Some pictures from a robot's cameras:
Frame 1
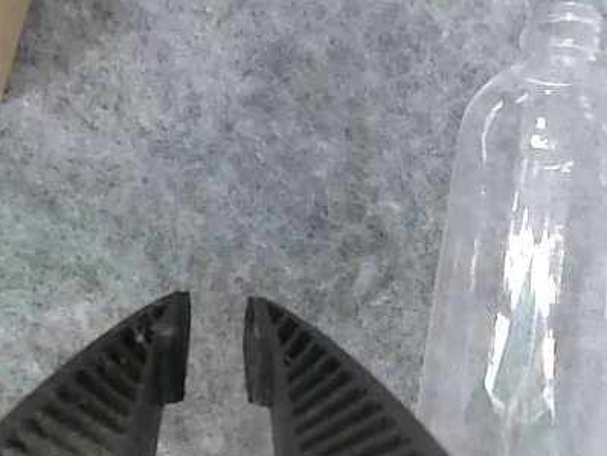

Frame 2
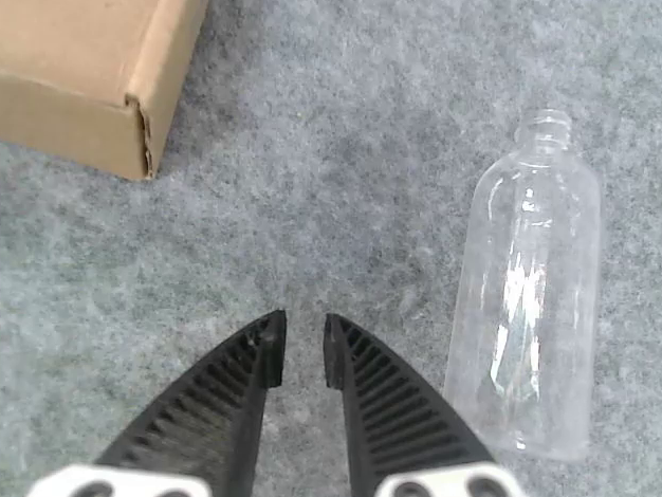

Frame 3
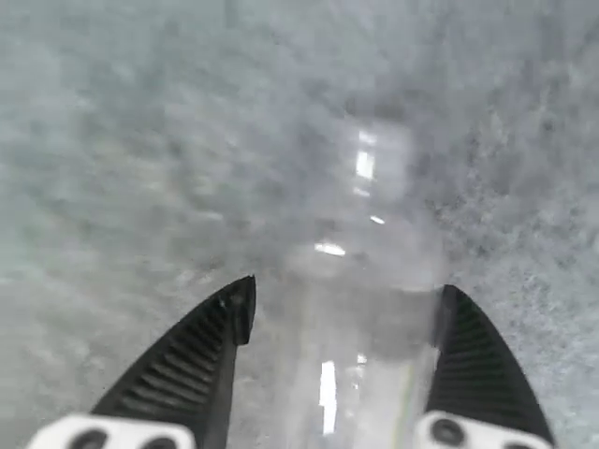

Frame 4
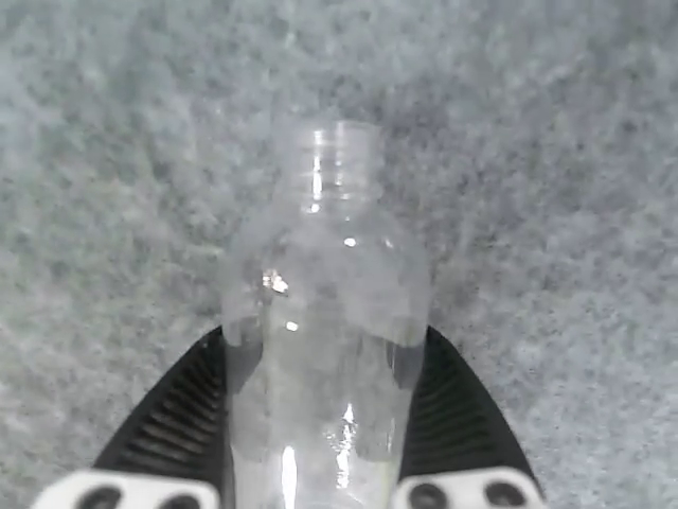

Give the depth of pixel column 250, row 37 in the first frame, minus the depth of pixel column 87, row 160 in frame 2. 1.1 inches.
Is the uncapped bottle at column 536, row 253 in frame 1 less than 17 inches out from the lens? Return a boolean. True
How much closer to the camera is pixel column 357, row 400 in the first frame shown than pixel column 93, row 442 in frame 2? 1.0 inches.
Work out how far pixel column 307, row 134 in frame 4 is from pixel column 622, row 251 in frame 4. 3.3 inches.
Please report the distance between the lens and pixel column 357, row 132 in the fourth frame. 4.3 inches.
